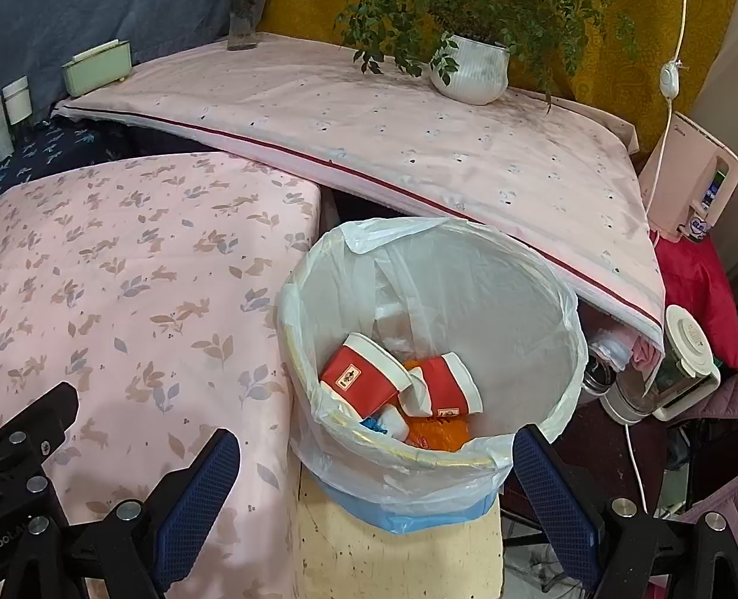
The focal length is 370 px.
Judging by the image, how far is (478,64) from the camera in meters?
0.568

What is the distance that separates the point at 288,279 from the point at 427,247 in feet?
0.497

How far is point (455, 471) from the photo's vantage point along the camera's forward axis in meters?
0.201

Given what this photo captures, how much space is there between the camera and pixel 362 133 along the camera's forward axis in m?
0.448

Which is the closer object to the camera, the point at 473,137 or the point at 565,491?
the point at 565,491

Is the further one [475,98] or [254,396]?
[475,98]

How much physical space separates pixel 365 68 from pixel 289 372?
2.052 ft

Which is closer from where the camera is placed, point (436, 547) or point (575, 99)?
point (436, 547)

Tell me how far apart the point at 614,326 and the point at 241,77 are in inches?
31.30

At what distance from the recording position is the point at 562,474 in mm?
75

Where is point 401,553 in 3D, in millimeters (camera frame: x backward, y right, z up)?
(-363, 38, -302)

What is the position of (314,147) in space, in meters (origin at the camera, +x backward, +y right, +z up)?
(-0.406, -0.064, 0.181)

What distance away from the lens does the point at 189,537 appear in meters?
0.067

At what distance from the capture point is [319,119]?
472mm

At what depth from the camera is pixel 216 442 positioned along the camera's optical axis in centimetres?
9.3

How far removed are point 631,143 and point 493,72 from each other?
38.9 centimetres

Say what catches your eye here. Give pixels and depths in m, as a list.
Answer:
- board [406,558]: 0.359 m

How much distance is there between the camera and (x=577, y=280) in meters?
0.324
